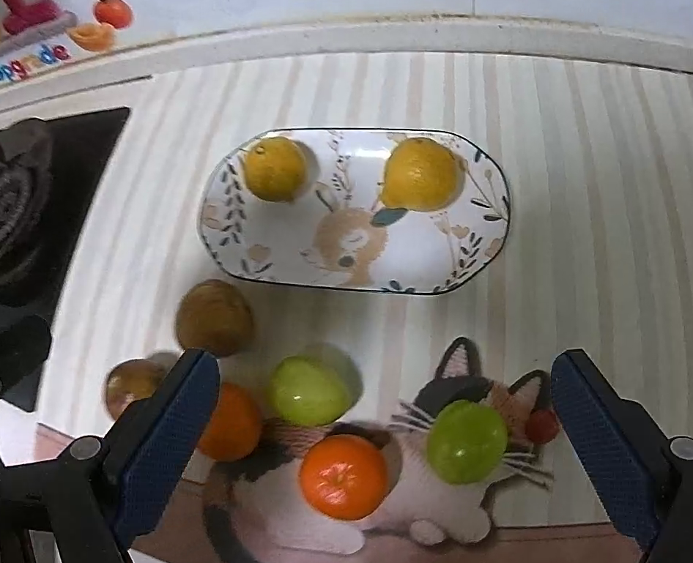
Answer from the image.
Work out how far the surface at [272, 504] is from the camera's viewpoint.
(A) 21.2 cm
(B) 13.5 cm
(C) 33.3 cm
C
Find the real distance, not the image one, between the worktop at [643, 245] and the surface at [496, 171].
(A) 3.5 cm
(B) 7.3 cm
(C) 32.7 cm
(D) 15.5 cm
D
What depth would a depth sensor at the camera report for the worktop at [643, 245]?
(A) 34.4 cm
(B) 22.7 cm
(C) 52.1 cm
(D) 14.9 cm
A
Find the distance between the surface at [418, 173] and the surface at [450, 239].
(A) 1.5 cm
(B) 6.6 cm
(C) 3.1 cm
B
Which one is deeper in the image, the surface at [458, 50] or the surface at [450, 239]?
(A) the surface at [458, 50]
(B) the surface at [450, 239]
A
